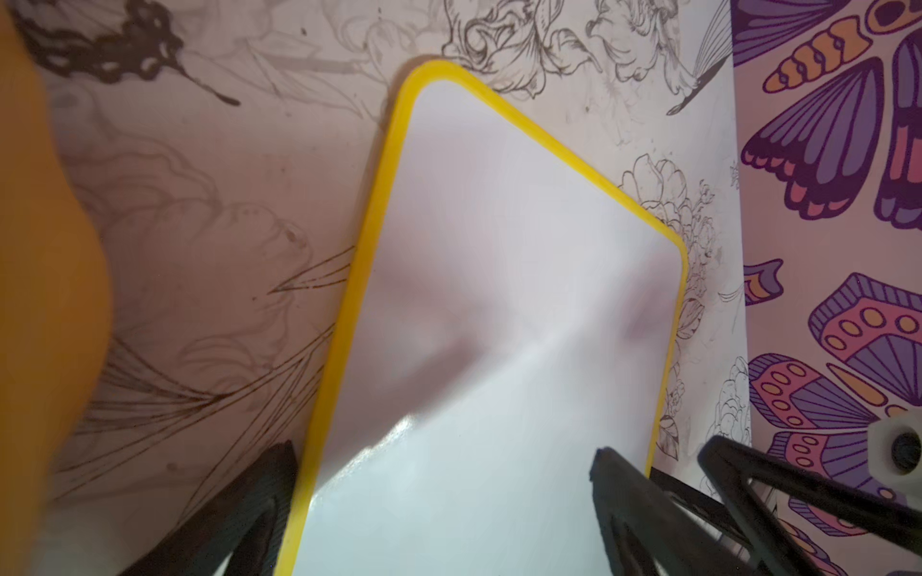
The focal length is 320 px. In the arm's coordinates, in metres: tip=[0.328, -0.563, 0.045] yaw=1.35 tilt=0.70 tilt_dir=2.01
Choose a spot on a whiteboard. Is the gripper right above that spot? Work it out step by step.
Whiteboard: at (501, 349)
Going straight down, the gripper lands at: (409, 430)
Gap right in the image ≈ 0.042 m
Gap up in the image ≈ 0.022 m
Image right, in the arm's axes = (cos(yaw), sin(yaw)) = (cos(1.35), sin(1.35)) = (0.219, 0.976)
Image up, in the arm's axes = (-sin(yaw), cos(yaw)) = (-0.976, 0.219)
Move = gap right × image right + gap up × image up = 0.042 × (0.219, 0.976) + 0.022 × (-0.976, 0.219) = (-0.012, 0.046) m
New position = tip + move = (0.328, -0.563) + (-0.012, 0.046) = (0.316, -0.517) m
Distance to move = √((-0.012)² + 0.046²) = 0.048 m
Lined up (within 0.02 m)? 0.048 ≥ 0.02, so no
